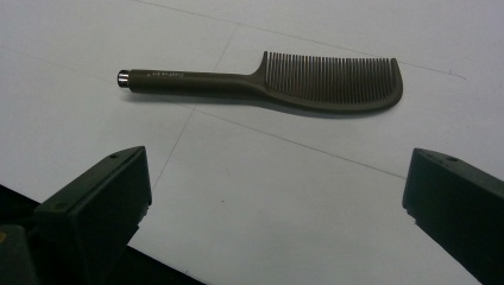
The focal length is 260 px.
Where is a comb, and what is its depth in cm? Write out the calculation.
Position in the image: (331, 84)
Edge pixels: (119, 72), (402, 87)
Span in pixels = √((402 - 119)² + (87 - 72)²) = 283 px
Physical span ≈ 21.6 cm
Depth = focal length · physical span / span in pixels = 260 · 21.6 / 283 = 19.8 cm
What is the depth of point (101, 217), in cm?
6.5
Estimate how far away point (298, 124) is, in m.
0.193
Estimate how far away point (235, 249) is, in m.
0.167
